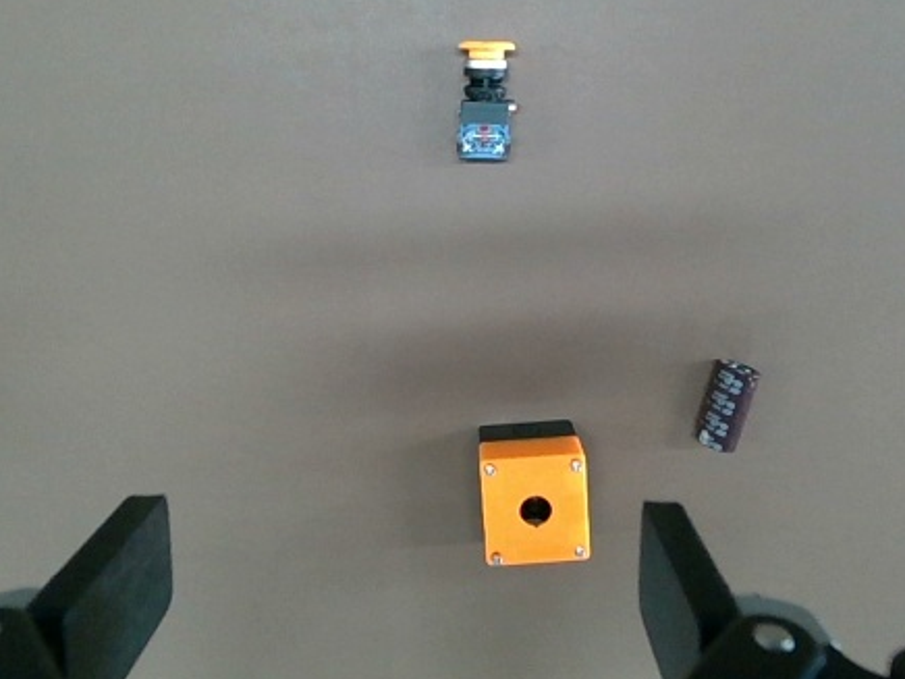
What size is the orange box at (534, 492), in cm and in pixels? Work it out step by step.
Actual size ~ 8.7 cm
Opposite edges: (531, 436), (540, 564)
Size in pixels = sqrt((540 - 531)**2 + (564 - 436)**2) = 128 px
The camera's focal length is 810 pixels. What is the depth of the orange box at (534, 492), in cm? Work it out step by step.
Distance = focal length * actual size / size in pixels = 810 * 8.7 / 128 = 55.1 cm
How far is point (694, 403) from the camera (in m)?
0.603
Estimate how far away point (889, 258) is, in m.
0.587
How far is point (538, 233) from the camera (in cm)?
58.3
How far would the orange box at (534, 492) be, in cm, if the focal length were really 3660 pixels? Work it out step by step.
Distance = focal length * actual size / size in pixels = 3660 * 8.7 / 128 = 248.8 cm
